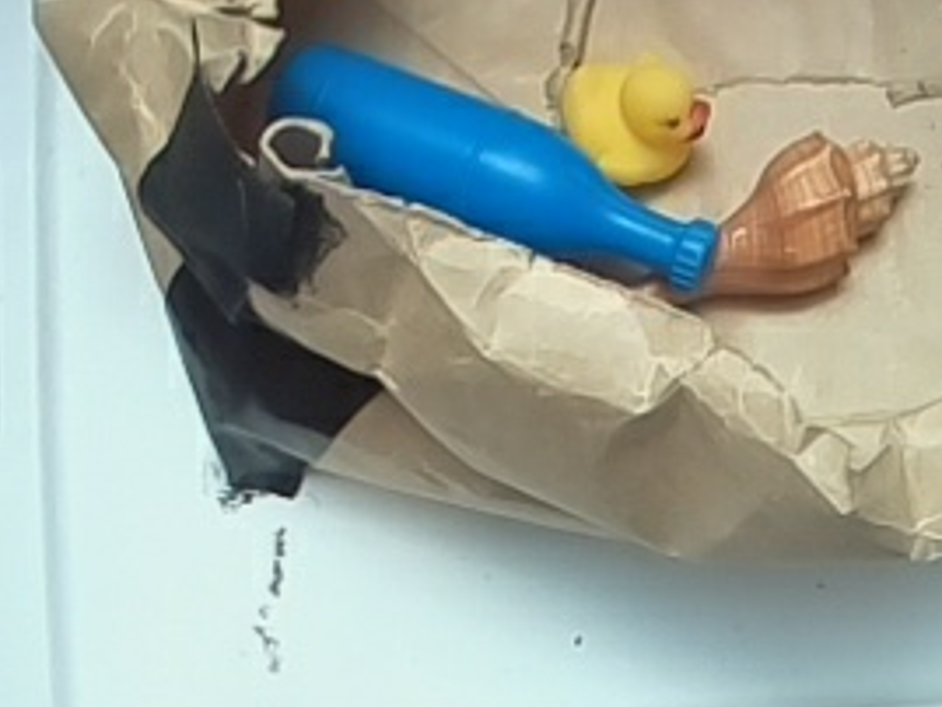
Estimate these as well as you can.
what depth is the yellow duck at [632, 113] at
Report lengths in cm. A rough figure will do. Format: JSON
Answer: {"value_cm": 29}
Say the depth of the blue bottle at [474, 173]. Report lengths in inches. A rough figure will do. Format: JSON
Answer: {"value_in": 11}
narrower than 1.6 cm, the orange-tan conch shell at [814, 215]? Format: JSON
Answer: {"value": false}
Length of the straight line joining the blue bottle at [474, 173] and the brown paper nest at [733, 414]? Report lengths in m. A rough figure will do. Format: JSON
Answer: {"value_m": 0.12}
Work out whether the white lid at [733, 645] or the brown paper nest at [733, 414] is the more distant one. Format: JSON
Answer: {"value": "white lid"}
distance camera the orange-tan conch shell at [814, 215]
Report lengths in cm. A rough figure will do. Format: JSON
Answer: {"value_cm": 28}
